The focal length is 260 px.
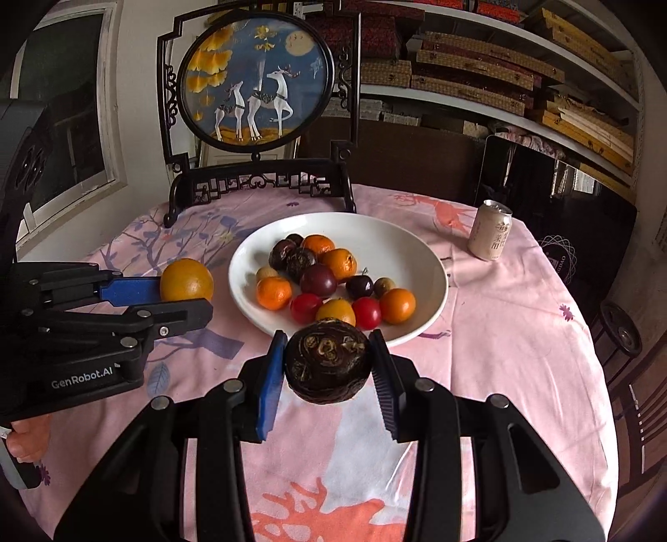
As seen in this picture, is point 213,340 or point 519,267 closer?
point 213,340

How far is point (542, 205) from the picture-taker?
792mm

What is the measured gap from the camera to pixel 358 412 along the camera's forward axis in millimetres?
187

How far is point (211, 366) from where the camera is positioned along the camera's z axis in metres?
0.21

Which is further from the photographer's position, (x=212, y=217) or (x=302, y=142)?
(x=302, y=142)

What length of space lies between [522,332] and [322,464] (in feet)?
0.88

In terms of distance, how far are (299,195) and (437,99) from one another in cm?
84.2

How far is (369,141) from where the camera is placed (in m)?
1.04

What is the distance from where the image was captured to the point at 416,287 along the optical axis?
0.30 m

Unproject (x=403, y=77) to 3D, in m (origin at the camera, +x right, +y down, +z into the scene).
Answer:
(0.317, -0.842, 0.843)

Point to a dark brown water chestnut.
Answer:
(328, 362)

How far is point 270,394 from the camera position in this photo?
0.08 m

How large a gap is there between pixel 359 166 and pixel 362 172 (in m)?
0.03

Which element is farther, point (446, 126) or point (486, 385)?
point (446, 126)

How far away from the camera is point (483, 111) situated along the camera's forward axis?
800mm

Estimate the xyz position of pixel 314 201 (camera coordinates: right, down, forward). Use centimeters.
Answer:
(-3.3, -14.7, 52.3)

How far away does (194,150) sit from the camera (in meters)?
1.30

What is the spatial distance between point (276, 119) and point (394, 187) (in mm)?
784
